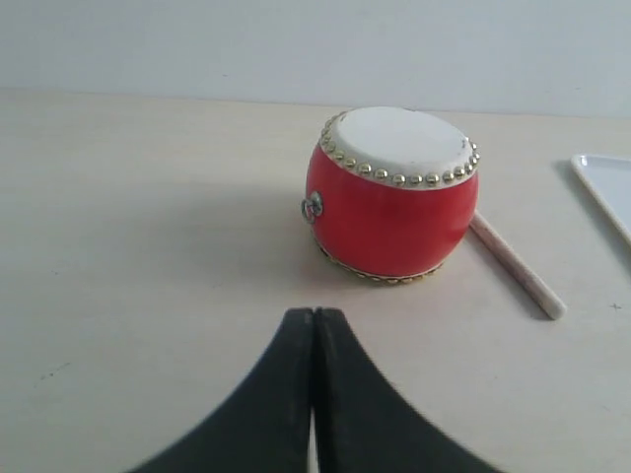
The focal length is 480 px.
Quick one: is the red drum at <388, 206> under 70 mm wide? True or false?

false

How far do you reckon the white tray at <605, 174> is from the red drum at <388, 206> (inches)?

~15.6 in

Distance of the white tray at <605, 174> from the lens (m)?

~0.597 m

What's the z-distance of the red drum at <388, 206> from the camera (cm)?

~34.5 cm

